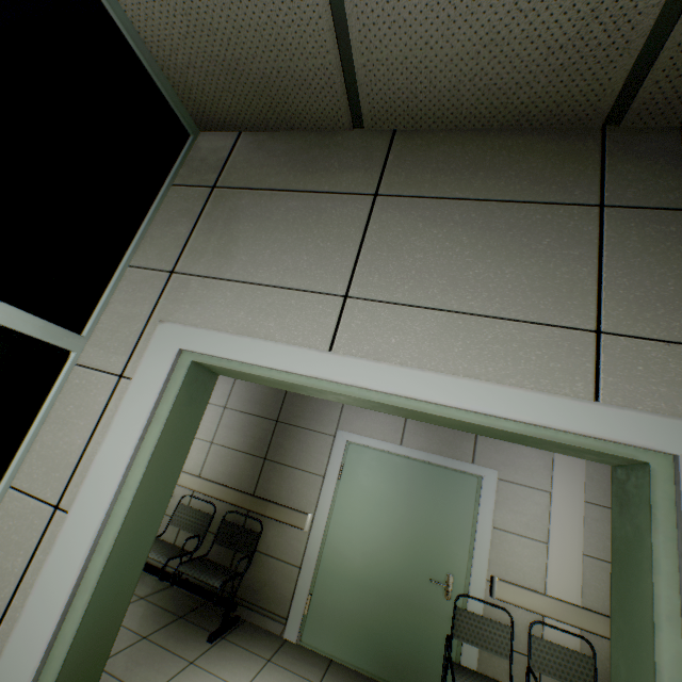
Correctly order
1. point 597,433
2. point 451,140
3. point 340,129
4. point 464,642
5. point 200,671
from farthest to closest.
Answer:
point 464,642
point 200,671
point 340,129
point 451,140
point 597,433

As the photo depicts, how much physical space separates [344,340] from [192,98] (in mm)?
1474

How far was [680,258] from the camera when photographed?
1071mm

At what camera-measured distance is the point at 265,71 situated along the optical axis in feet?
4.78

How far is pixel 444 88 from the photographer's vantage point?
1334mm

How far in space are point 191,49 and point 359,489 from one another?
13.0 feet

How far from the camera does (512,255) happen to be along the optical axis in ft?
3.92

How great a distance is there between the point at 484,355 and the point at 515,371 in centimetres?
10

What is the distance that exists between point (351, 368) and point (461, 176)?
91cm

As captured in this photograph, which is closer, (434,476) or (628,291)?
(628,291)

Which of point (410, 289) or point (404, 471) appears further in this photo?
point (404, 471)

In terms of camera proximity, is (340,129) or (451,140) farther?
(340,129)

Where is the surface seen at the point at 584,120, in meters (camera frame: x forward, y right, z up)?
(1.31, 0.94, 0.85)

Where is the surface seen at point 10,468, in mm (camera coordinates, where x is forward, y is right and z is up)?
(1279, -1241, -478)

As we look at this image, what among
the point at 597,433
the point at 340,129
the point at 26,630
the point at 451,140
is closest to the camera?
the point at 597,433

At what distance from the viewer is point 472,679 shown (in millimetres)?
2852

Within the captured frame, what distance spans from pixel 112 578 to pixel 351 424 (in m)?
3.29

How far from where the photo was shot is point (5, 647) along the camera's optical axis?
3.41ft

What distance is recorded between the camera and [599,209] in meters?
1.19

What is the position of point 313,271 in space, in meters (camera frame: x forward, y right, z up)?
(1.35, -0.11, 0.28)

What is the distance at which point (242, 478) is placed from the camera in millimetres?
4320

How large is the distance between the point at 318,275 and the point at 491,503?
3475 millimetres

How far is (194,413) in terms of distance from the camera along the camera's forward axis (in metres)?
1.38
